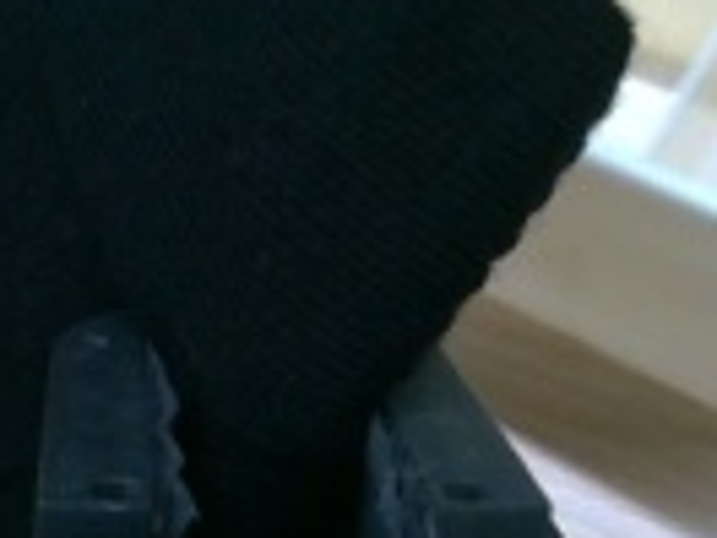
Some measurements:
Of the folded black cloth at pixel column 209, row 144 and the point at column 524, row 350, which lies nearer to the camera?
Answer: folded black cloth at pixel column 209, row 144
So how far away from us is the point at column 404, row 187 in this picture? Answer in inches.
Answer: 3.6
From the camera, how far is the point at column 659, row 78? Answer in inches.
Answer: 9.7
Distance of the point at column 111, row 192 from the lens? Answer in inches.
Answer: 3.8
